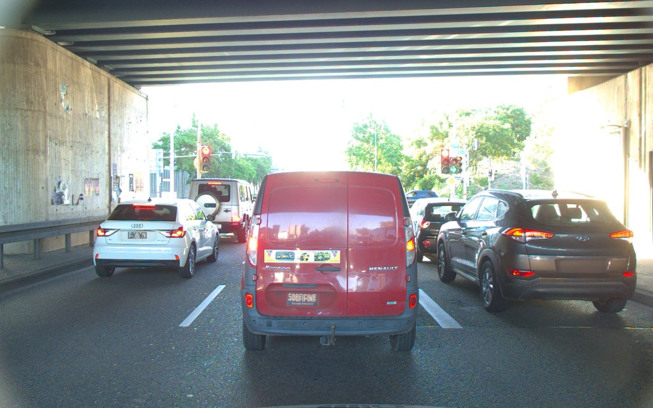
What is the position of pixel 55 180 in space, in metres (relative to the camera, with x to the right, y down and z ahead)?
(-6.52, -0.46, 12.98)

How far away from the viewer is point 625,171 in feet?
50.3

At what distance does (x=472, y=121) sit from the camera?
227 feet

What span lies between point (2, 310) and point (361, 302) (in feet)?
16.7

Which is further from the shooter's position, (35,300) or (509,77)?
(509,77)

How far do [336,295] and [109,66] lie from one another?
46.6ft

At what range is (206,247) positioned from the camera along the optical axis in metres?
11.4

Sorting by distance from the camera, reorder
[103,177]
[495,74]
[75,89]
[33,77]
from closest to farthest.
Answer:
[33,77]
[75,89]
[103,177]
[495,74]

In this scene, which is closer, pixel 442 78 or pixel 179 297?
pixel 179 297

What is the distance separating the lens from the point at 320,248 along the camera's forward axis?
5.07 metres

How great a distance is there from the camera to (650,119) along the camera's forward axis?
47.0ft

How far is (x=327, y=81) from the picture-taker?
19093 mm

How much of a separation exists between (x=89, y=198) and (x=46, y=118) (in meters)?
2.87

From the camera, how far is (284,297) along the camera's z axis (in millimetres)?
5065

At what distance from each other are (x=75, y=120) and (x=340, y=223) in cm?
1136

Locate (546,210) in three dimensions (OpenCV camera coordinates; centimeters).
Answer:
(274, 12, 702)

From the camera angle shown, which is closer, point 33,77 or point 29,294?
point 29,294

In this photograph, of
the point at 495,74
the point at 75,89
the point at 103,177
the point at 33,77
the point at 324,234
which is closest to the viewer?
the point at 324,234

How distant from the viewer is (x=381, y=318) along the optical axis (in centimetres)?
502

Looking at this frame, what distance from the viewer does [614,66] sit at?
16.8 meters

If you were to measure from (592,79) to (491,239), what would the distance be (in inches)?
547

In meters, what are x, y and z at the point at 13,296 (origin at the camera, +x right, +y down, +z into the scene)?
(-4.64, 1.34, 8.01)

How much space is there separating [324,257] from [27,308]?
4.68m
